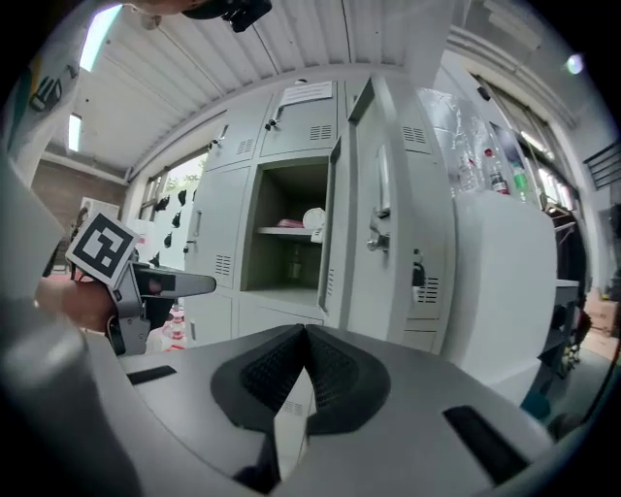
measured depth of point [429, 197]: 29.5cm
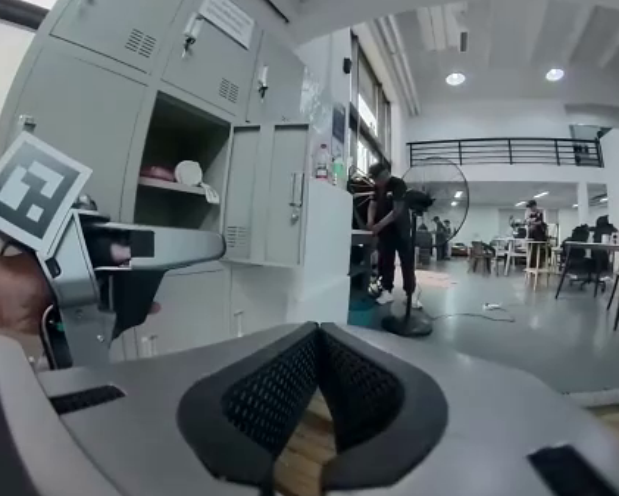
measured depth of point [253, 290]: 77.1cm
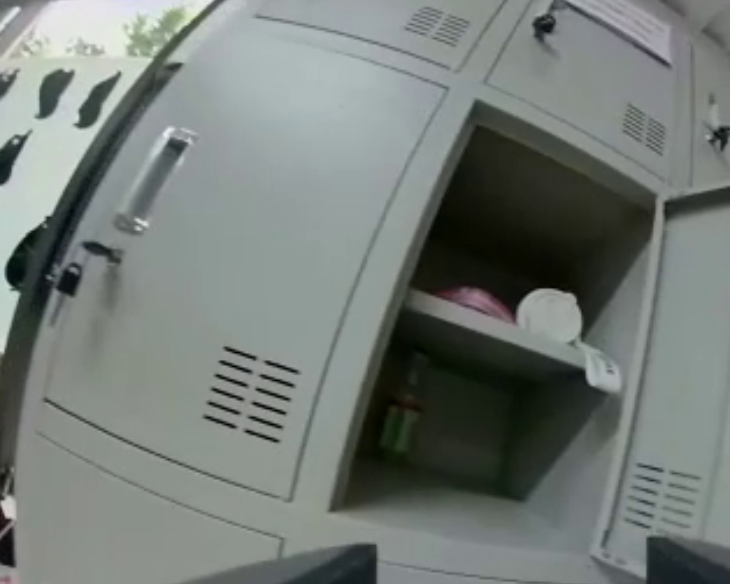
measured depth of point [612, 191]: 35.7cm
